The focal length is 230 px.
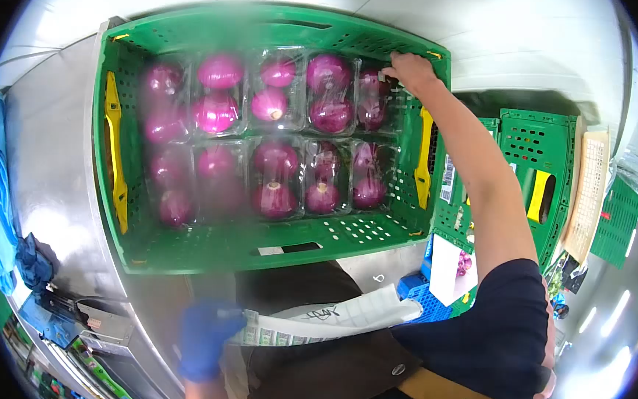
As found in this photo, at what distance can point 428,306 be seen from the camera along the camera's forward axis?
65.23 inches

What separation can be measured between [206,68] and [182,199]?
0.26 metres

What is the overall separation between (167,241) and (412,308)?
18.10 inches

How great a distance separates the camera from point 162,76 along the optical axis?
0.29 meters

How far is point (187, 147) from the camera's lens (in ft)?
1.24

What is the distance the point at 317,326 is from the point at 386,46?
50.2 cm

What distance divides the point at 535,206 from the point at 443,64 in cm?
39.5

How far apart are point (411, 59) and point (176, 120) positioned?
455mm

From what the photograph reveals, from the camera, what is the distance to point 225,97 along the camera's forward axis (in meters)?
0.36

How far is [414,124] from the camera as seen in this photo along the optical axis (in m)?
0.45

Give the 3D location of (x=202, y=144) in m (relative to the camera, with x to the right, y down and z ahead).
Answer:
(-0.230, -0.107, 0.397)

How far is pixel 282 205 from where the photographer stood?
468mm

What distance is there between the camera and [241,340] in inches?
9.07

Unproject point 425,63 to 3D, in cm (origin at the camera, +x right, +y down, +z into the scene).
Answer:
(20.4, -26.0, 34.2)

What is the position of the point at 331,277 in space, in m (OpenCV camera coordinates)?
(0.030, 0.192, 0.540)

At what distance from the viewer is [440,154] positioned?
0.39 metres

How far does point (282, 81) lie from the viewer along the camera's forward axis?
1.271 feet

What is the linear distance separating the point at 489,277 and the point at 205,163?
0.49 m
